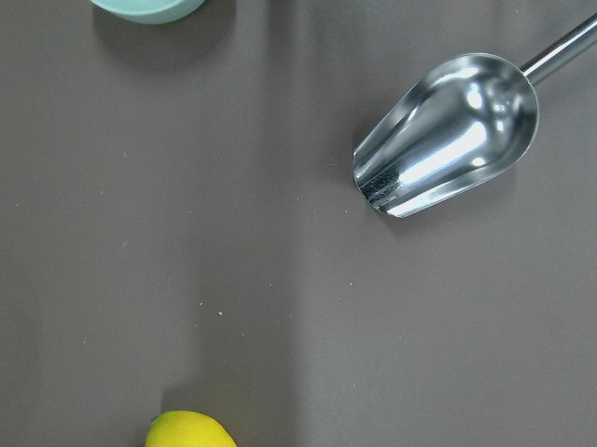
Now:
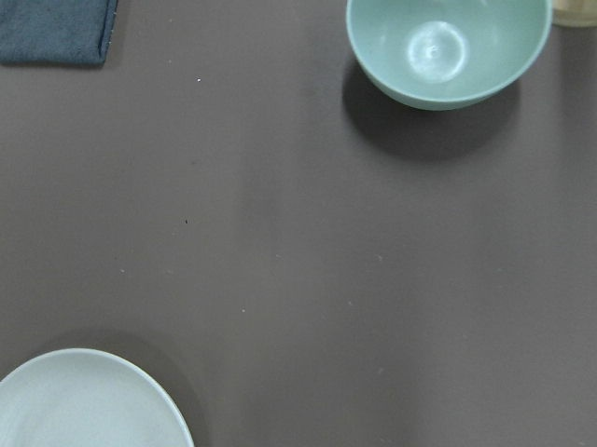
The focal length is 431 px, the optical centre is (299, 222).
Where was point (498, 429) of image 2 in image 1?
[215, 279]
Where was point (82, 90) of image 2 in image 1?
out of view
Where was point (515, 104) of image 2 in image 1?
[231, 17]
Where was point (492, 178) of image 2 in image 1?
[212, 81]
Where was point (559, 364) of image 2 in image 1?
[259, 227]
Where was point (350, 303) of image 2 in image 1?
[103, 191]
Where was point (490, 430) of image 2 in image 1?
[209, 281]
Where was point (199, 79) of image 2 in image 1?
out of view
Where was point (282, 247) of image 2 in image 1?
[48, 149]
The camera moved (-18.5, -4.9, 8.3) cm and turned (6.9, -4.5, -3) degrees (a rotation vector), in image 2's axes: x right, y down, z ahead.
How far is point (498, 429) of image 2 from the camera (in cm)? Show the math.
Match in image 1: (215, 279)
Lens distortion: small
With the camera's turn undone = (215, 279) rotated by (-6.9, 4.5, 3) degrees = (244, 328)
Shift in x = 244 - 498 = -254 px
Pixels from centre = 244 - 299 = -55 px
Depth = (focal length × move right - pixels from centre × move ahead) / shift = (431 × (-18.5) - (-55) × 8.3) / (-254) = (-7973.5 - (-456.5)) / (-254) = -7517 / (-254) = 29.6 cm
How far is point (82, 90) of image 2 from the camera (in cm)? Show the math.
Match in image 1: out of view, so can't triangulate
Estimated depth ≈ 39.4 cm
